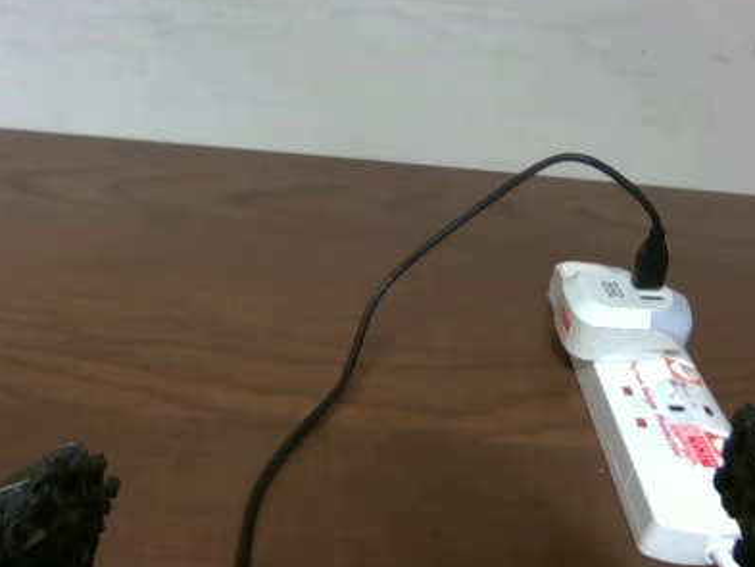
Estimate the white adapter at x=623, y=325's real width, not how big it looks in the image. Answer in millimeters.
64 millimeters.

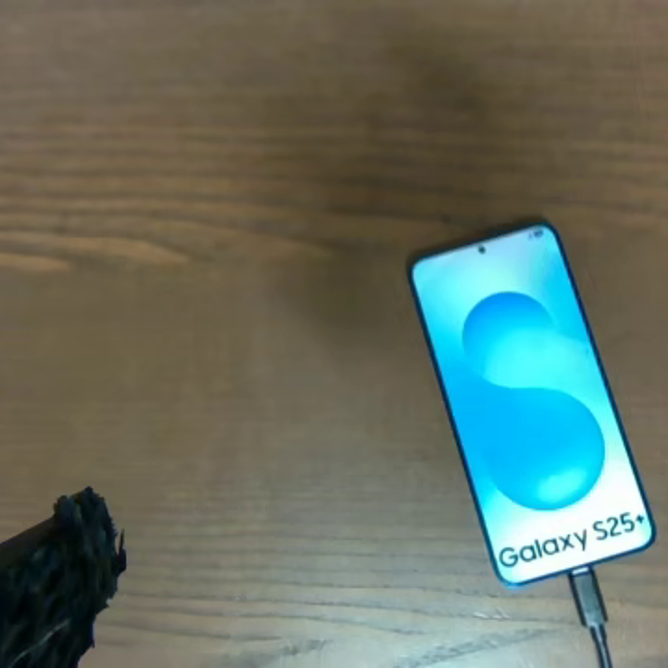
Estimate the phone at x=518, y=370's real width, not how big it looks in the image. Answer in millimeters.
75 millimeters.

